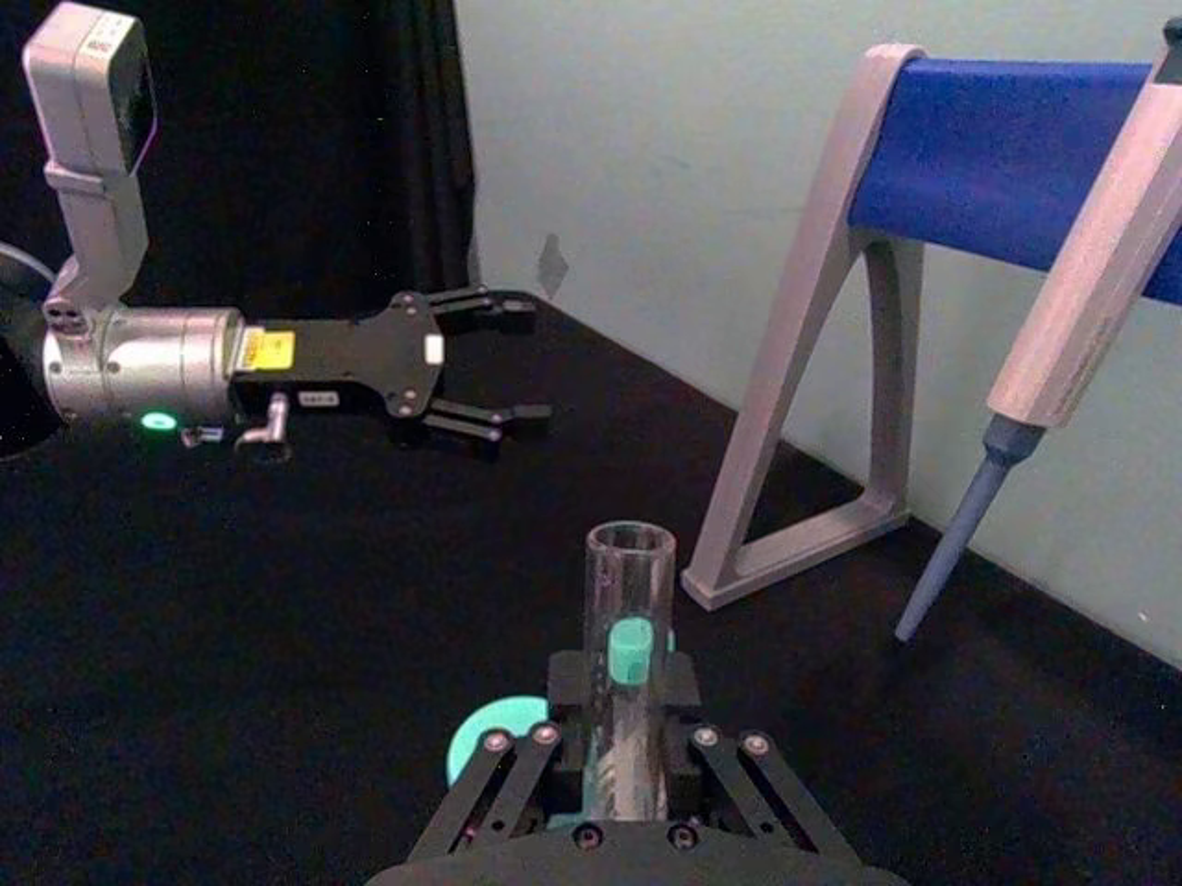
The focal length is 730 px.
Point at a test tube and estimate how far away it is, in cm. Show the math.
Position in the image: (621, 765)
Opposite edges: (587, 670), (665, 673)
Size in the image = √((665 − 587)² + (673 − 670)²) = 78 px
Actual size ≈ 1.5 cm
Distance from the camera = focal length × actual size / size in the image = 730 × 1.5 / 78 = 14.0 cm
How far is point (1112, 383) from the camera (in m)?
0.355
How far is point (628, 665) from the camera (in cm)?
13.9
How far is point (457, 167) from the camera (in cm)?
91.1
